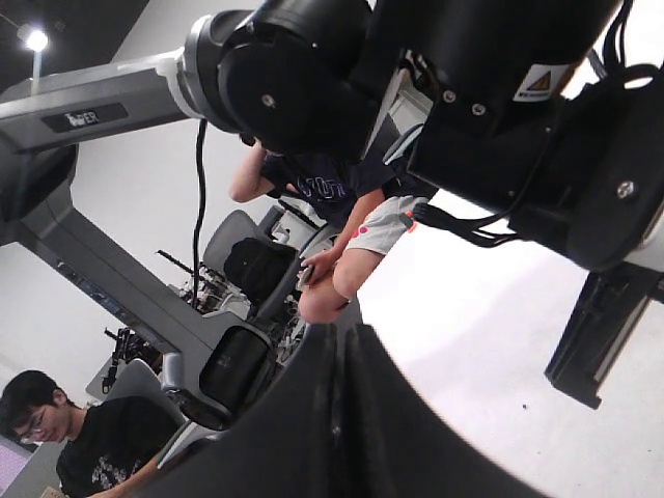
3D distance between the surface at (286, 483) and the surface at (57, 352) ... 419.2 centimeters
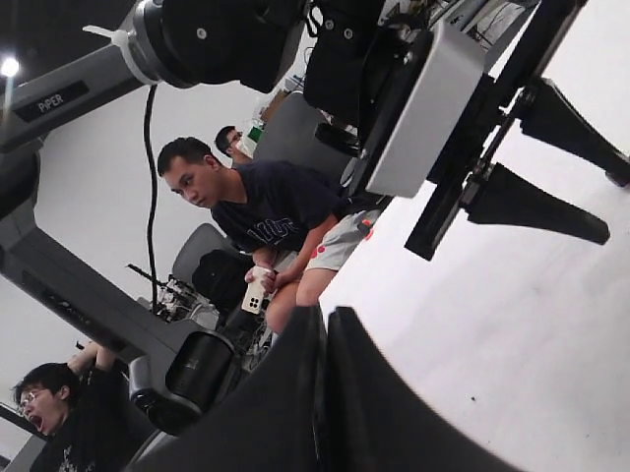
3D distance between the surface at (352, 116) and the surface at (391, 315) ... 31.6 centimeters
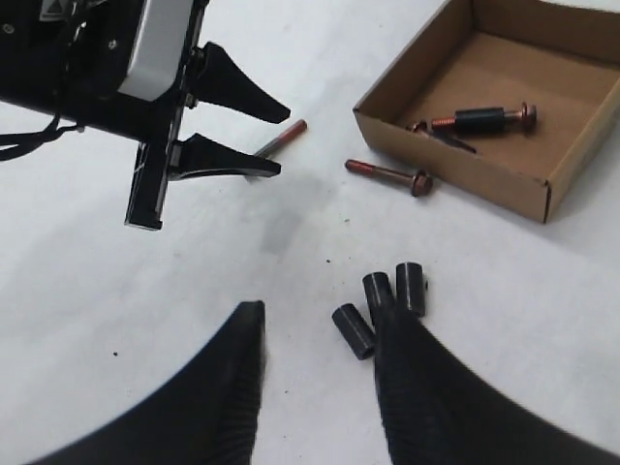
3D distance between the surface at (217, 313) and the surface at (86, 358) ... 11.4 centimeters
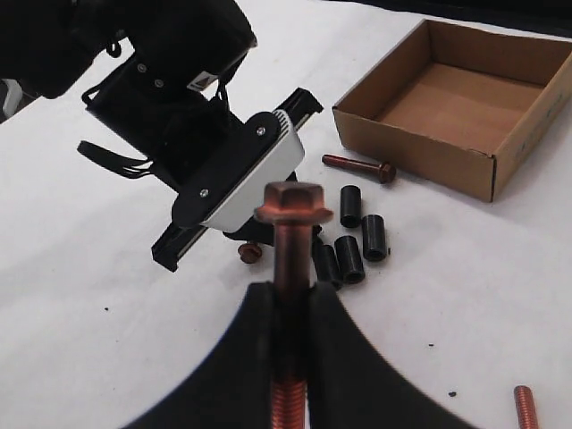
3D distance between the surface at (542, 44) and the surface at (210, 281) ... 36.2 centimeters
